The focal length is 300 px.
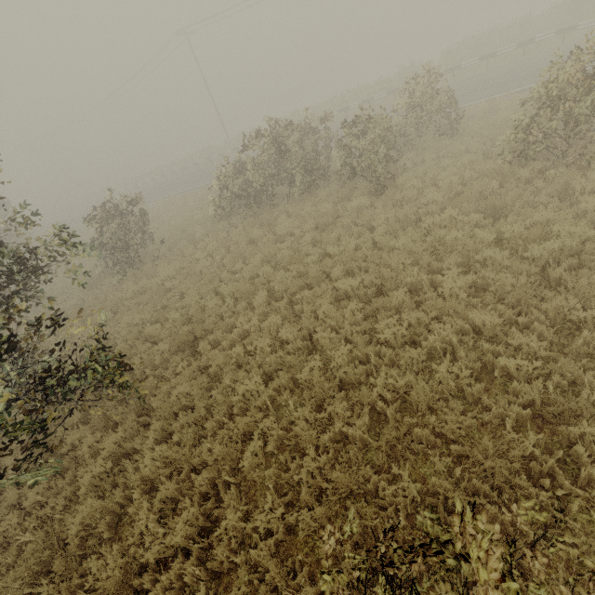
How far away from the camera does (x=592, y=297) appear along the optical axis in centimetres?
507

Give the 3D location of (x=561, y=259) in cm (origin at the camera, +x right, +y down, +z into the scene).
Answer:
(536, -77, 605)

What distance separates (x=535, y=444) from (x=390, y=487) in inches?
79.2

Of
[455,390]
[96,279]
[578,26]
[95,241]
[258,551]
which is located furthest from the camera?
[578,26]

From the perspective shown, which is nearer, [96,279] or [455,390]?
[455,390]

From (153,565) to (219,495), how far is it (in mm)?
1230

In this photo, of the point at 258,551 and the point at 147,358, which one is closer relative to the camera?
the point at 258,551

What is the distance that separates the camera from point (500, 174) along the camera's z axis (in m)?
8.77

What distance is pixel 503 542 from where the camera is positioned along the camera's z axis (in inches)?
129

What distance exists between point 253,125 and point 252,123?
13.6 ft

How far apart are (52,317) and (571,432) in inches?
287

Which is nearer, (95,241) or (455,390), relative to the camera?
(455,390)

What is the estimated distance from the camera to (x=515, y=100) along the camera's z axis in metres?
12.4

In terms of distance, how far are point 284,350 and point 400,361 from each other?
2746 mm

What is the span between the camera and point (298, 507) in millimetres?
4348

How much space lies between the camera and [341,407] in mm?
5051

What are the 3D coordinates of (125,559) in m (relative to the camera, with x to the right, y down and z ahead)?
(-2.57, 3.90, 4.43)

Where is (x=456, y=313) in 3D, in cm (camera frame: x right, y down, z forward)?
(312, 32, 582)

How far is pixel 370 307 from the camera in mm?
7004

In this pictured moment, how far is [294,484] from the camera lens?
15.7 feet

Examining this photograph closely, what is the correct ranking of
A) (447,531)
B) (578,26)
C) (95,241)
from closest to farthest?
(447,531)
(95,241)
(578,26)

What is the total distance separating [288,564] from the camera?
381 cm
